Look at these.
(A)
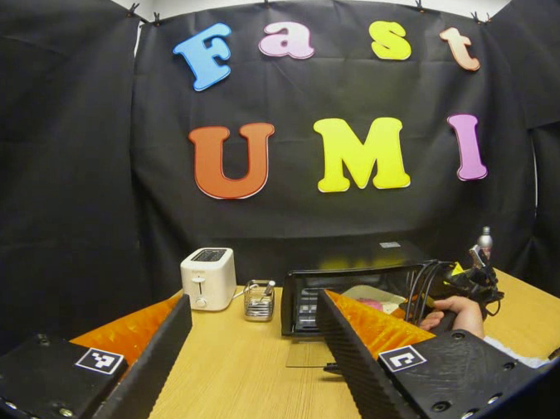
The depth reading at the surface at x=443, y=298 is 31.4 cm.
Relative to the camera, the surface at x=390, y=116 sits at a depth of 95.3 cm.
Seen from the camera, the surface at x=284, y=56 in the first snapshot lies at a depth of 92.1 cm.
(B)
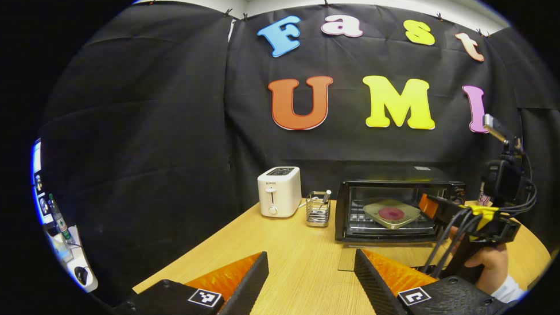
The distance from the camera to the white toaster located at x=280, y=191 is 62.0 cm.
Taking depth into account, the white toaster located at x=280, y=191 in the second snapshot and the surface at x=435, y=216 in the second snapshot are 50.3 cm apart.
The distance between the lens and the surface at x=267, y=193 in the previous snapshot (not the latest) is 97.6 cm.
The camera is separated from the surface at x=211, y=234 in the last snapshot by 86.5 cm.
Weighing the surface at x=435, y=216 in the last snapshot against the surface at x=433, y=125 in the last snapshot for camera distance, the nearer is the surface at x=435, y=216 in the last snapshot.
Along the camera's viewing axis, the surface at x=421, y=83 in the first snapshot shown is 92.4 cm out.
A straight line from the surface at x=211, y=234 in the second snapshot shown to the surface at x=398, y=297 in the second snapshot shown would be 100.4 cm long.
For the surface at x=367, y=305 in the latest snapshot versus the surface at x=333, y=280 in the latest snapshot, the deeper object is the surface at x=333, y=280 in the latest snapshot.
